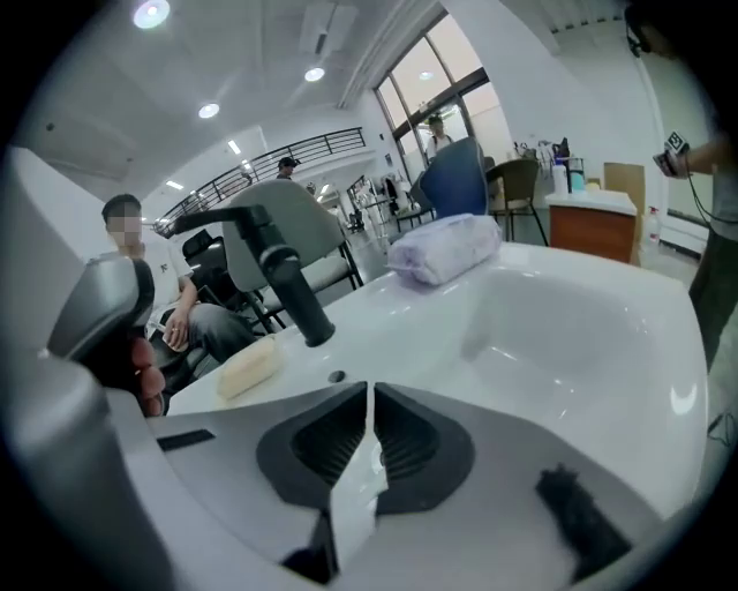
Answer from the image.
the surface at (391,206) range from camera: 5300 mm.
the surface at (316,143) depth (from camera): 4339 mm.
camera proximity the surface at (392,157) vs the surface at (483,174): The surface at (483,174).
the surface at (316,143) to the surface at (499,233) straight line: 6570 mm.
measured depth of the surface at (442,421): 58 mm.
